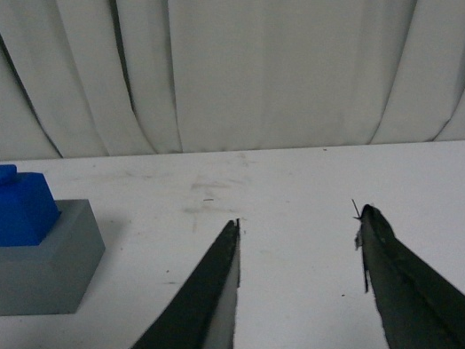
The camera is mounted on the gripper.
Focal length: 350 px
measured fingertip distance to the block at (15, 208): 31.4 cm
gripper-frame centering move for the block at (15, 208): left: 22.6 cm, down: 13.8 cm
